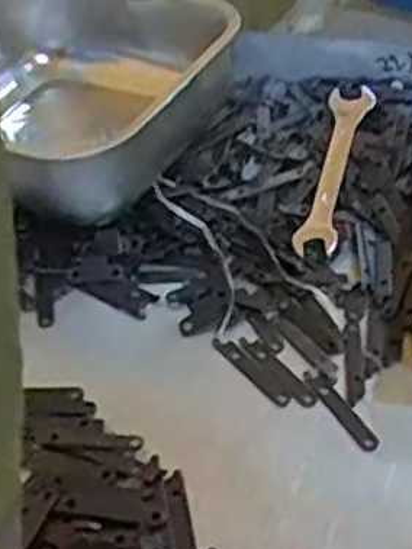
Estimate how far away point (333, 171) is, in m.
0.579
